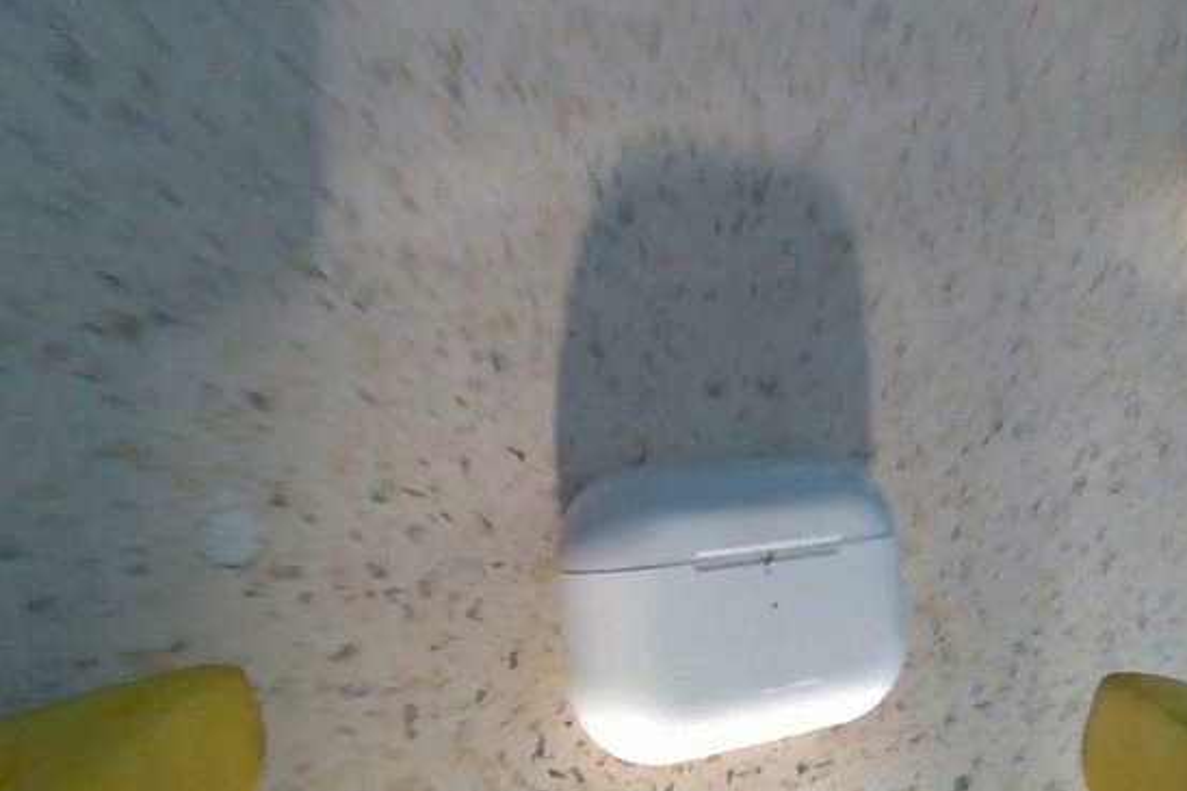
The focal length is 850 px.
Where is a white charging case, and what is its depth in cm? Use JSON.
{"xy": [735, 603], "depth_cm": 12.5}
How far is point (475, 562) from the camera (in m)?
0.131
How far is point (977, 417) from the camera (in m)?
0.179
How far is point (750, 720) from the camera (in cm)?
12.5
